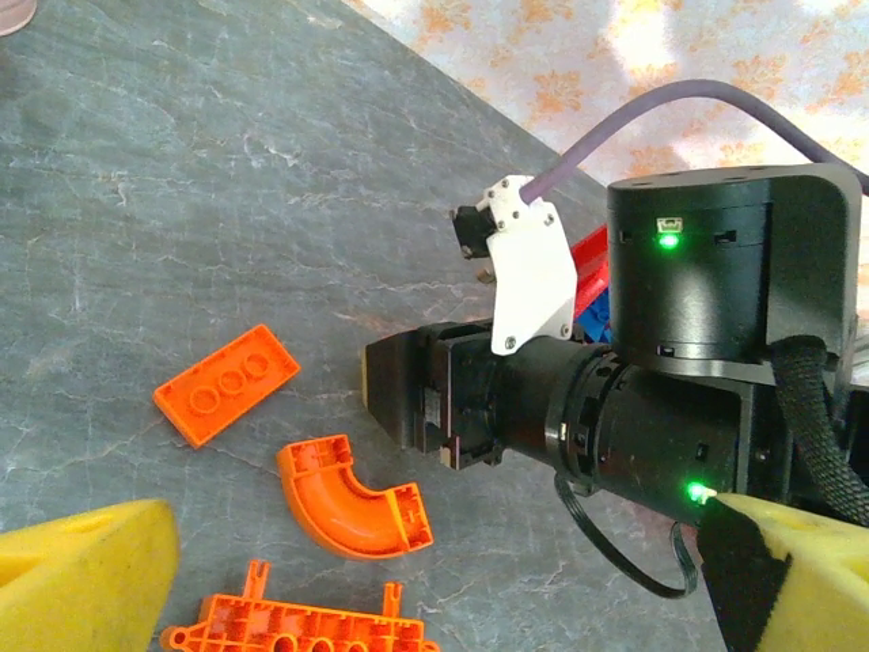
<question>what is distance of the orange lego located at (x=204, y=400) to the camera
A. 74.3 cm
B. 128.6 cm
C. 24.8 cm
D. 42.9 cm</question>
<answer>C</answer>
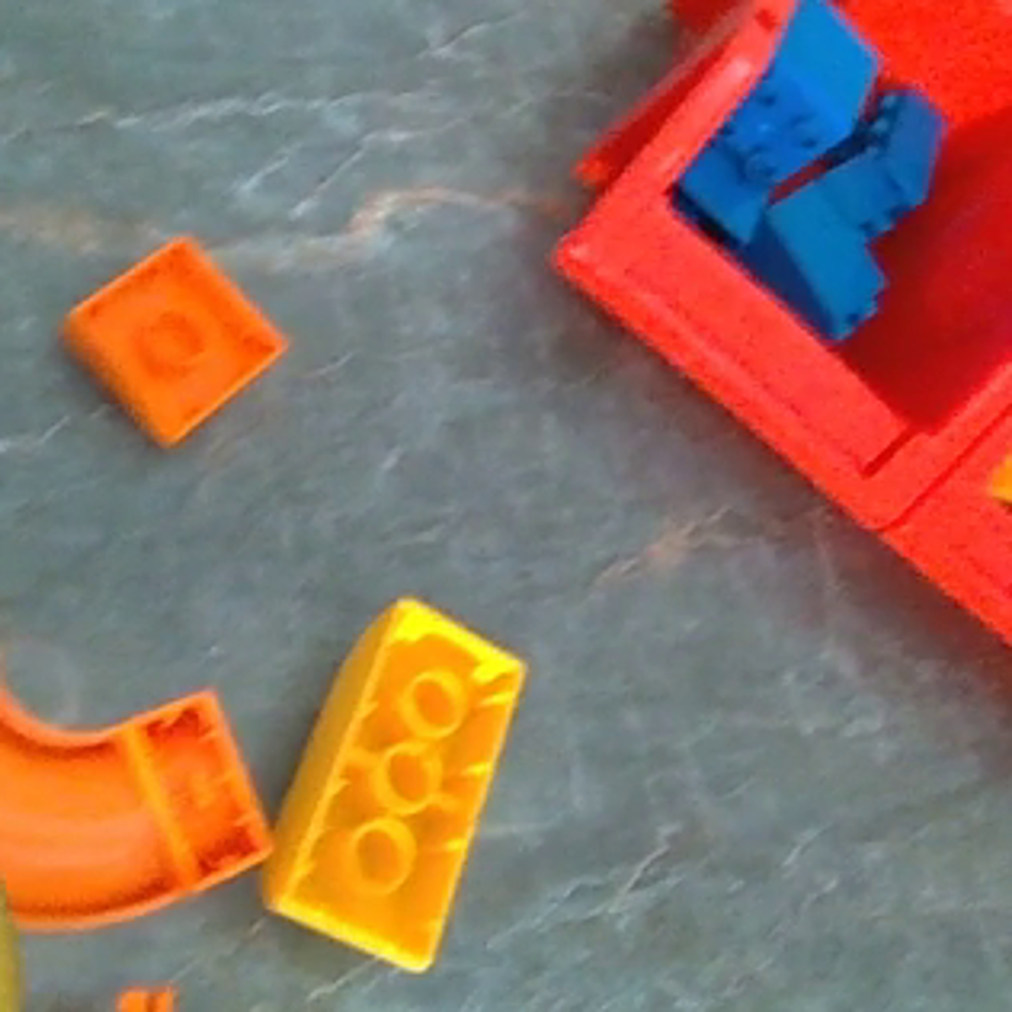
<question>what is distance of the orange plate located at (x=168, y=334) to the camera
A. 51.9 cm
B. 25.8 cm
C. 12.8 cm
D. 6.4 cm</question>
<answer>B</answer>
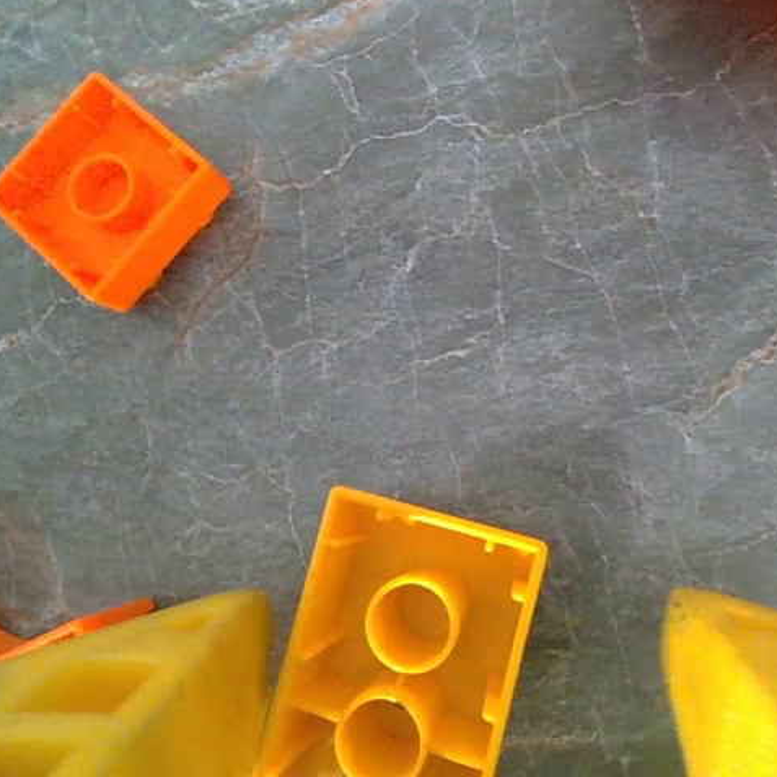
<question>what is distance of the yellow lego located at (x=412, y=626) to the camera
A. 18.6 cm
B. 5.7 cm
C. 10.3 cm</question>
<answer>C</answer>
